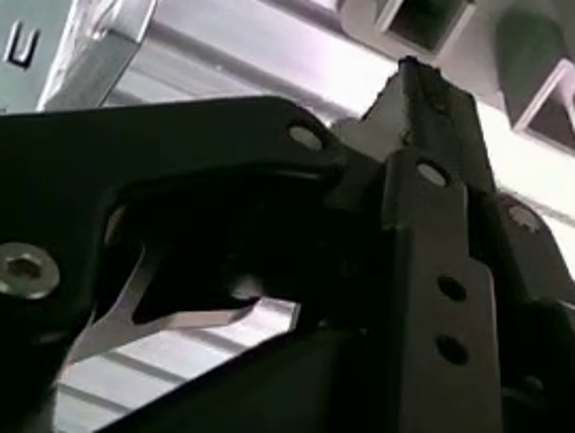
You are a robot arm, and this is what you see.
Estimate the distance from the camera to the surface at (x=11, y=133).
A) 49.7 centimeters B) 28.7 centimeters C) 9.5 centimeters D) 16.5 centimeters
Answer:
C)
depth from camera for the surface at (x=160, y=133)
A) 10.5 centimeters B) 30.5 centimeters C) 17.9 centimeters D) 6.2 centimeters
Answer:
A)
Roughly how much farther back than the surface at (x=5, y=182) is the surface at (x=331, y=79)?
A) 13.2 centimeters B) 42.8 centimeters C) 28.9 centimeters D) 19.5 centimeters
Answer:
C)
